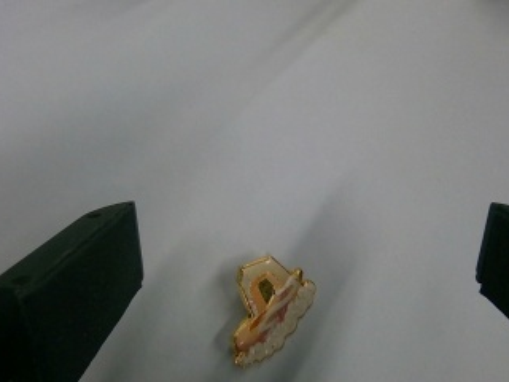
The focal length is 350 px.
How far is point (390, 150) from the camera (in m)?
0.175
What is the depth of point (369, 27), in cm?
21.3
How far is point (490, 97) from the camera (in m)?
0.227
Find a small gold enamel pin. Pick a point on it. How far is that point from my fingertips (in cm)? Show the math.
Where the fingertips would meet: at (309, 210), depth ≈ 11.2 cm
Small gold enamel pin: at (277, 295), depth ≈ 11.5 cm
Forward = object depth - fingertip depth = 11.5 - 11.2 = 0.3 cm
Right of the fingertips ≈ -1.0 cm
Down from the fingertips ≈ 2.8 cm
Total distance = √(forward² + right² + down²) = √(0.3² + (-1.0)² + 2.8²) = 3.0 cm
